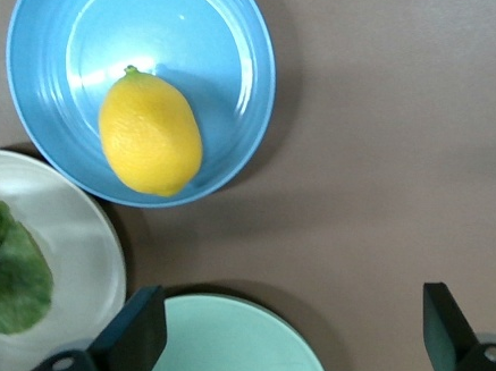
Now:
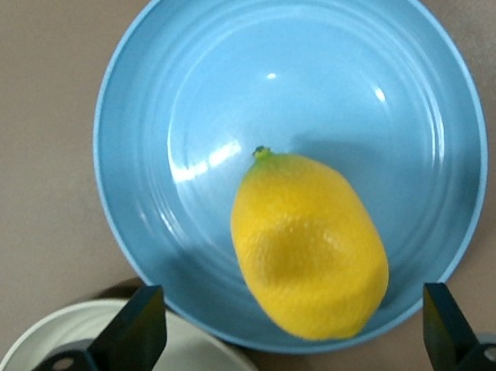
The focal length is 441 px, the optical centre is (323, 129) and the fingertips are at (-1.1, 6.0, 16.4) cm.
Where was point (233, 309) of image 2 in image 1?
[96, 172]
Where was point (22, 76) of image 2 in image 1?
out of view
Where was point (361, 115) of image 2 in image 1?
[205, 57]
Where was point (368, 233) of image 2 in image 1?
[188, 131]
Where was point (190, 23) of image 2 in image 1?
out of view
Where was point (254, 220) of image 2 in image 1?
[113, 111]
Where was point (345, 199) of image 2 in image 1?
[175, 107]
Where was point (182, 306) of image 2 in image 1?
[59, 164]
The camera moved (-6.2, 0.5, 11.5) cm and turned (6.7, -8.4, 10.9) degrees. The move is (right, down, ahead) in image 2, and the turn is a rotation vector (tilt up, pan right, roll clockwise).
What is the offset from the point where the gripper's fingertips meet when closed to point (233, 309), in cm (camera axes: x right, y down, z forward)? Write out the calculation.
Match in image 1: (96, 172)
Lens distortion: small
Corrected for the turn = (96, 172) rotated by (-6.7, 8.4, -10.9) degrees = (184, 255)
Disparity in y = 255 − 309 = -54 px
Pixels from centre = 255 − 129 = 126 px
Depth = (focal length × move down − pixels from centre × move ahead) ÷ disparity = (441 × 0.5 − 126 × 11.5) ÷ (-54) = (220.5 − 1449) ÷ (-54) = -1228.5 ÷ (-54) = 22.8 cm
Right of the camera = (x − centre x) × depth ÷ focal length = (233 − 323) × 22.8 ÷ 441 = -4.7 cm
Down from the camera = (y − centre y) × depth ÷ focal length = (309 − 129) × 22.8 ÷ 441 = 9.3 cm
Offset = (right, down, depth) − fingertips = (-4.7, 9.3, 22.8) − (-1.1, 6.0, 16.4) = (-3.6, 3.3, 6.4) cm
If I closed now, would that point be between the fingertips? no
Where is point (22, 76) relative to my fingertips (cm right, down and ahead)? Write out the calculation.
Match in image 1: out of view, so can't triangulate
Estimated depth ≈ 26.8 cm
Right of the camera ≈ -18.6 cm
Down from the camera ≈ -3.3 cm
Offset = (right, down, depth) − fingertips = (-18.6, -3.3, 26.8) − (-1.1, 6.0, 16.4) = (-17.5, -9.3, 10.4) cm
If I closed now, would that point be between the fingertips? no
